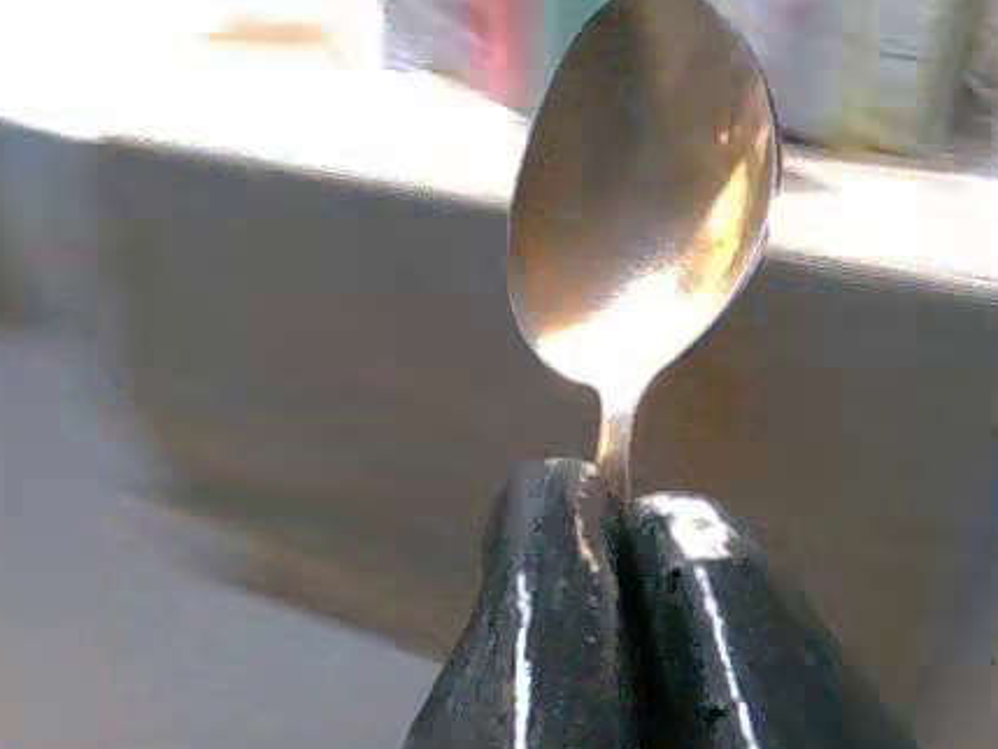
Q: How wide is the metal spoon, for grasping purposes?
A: About 3.5 cm.
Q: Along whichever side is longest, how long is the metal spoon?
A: About 5.5 cm.
